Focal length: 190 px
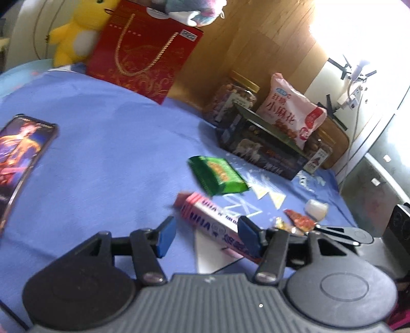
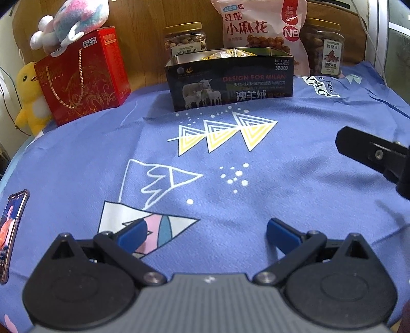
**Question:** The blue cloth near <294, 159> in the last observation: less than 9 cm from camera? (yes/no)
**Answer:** No.

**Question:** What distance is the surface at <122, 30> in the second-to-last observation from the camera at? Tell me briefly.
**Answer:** Somewhere near 28.0 cm.

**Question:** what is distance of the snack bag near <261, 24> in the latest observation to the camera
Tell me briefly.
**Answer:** Somewhere near 31.6 cm.

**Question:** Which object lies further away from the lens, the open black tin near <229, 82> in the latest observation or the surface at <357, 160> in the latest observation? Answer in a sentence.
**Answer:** That would be the open black tin near <229, 82> in the latest observation.

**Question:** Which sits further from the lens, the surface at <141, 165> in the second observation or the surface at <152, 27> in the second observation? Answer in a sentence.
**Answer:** The surface at <152, 27> in the second observation is deeper.

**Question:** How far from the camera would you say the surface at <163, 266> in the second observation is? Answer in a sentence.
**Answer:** The depth is 13.4 cm.

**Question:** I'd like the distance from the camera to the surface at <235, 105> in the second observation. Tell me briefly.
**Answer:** About 28.1 cm from the camera.

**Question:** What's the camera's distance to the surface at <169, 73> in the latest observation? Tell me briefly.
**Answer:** Somewhere near 25.0 cm.

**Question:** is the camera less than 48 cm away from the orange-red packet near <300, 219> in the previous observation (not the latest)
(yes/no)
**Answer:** Yes.

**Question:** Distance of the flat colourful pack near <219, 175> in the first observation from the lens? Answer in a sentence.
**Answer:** I'd estimate 25.8 cm.

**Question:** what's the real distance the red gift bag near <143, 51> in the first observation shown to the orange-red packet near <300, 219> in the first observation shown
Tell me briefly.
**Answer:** approx 45.5 cm

